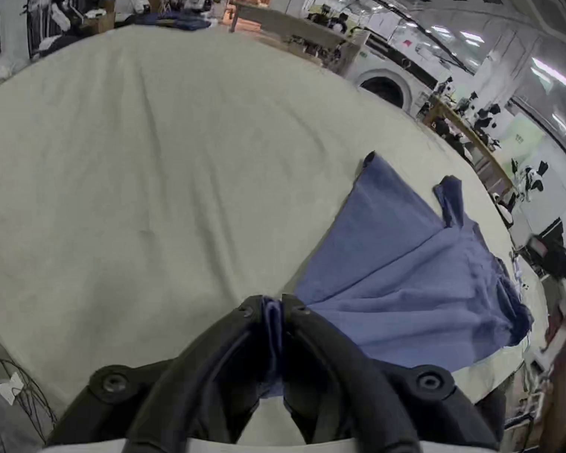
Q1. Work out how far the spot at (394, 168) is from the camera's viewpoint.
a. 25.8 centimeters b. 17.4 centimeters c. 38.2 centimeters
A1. c

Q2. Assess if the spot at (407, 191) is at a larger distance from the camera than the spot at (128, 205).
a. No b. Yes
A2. b

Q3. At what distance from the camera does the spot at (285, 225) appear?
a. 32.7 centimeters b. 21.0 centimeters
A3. b

